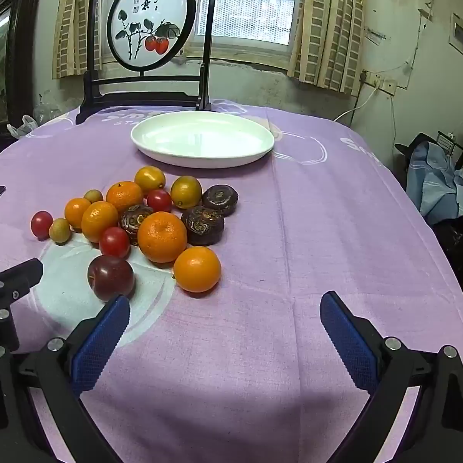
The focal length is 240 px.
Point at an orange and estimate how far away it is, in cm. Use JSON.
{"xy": [161, 235], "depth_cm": 19.6}
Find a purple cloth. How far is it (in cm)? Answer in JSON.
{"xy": [238, 375], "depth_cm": 14.2}
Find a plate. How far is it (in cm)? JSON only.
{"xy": [195, 139], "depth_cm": 42.7}
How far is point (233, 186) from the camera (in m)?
0.324
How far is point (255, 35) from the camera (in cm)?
90.1
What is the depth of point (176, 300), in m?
0.187
